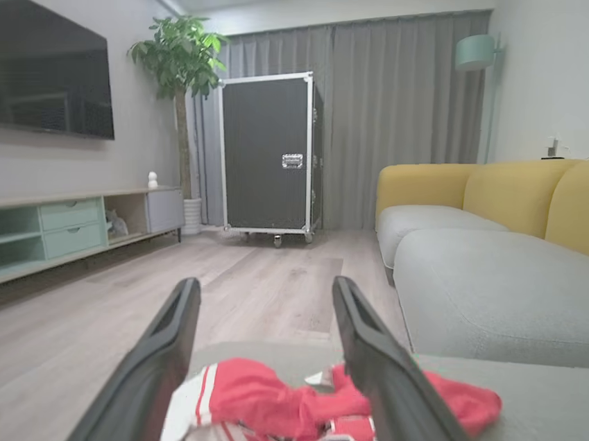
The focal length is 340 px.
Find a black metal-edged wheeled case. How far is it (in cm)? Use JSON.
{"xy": [266, 153], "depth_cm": 257.7}
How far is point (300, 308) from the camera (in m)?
1.56
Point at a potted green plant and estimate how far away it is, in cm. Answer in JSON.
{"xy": [181, 52], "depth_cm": 283.6}
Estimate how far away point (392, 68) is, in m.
3.19
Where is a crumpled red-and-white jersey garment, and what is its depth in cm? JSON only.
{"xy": [263, 405], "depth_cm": 28.2}
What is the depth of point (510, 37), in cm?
252.5
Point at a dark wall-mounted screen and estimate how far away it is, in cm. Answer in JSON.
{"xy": [14, 66], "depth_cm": 173.9}
